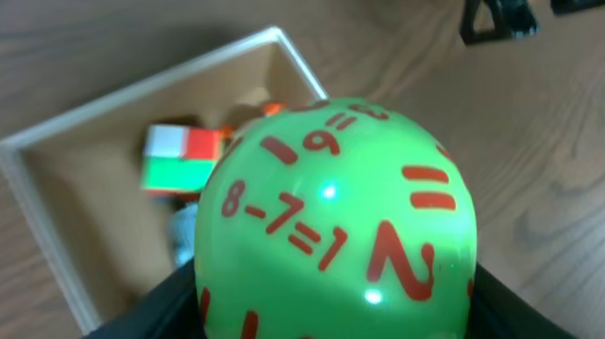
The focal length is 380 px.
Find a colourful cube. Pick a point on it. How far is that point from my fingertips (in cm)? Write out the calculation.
Where the fingertips would meet: pixel (323, 264), depth ≈ 9.5 cm
Colourful cube: pixel (182, 147), depth ≈ 28.2 cm
Forward = object depth − fingertip depth = 28.2 − 9.5 = 18.7 cm
Right of the fingertips ≈ -10.7 cm
Down from the fingertips ≈ -2.1 cm
Total distance = √(forward² + right² + down²) = √(18.7² + (-10.7)² + (-2.1)²) = 21.6 cm
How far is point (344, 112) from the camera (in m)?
0.08
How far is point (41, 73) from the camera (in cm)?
32.7
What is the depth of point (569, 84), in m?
0.47
